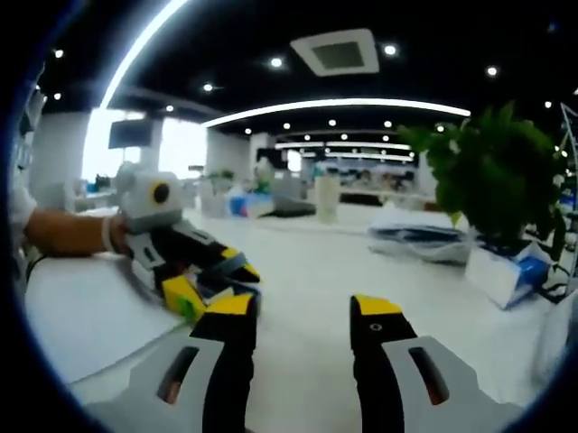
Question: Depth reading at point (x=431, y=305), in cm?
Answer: 14.9 cm

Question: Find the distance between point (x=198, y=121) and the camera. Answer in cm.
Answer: 440.6 cm

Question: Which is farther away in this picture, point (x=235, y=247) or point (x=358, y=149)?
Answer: point (x=358, y=149)

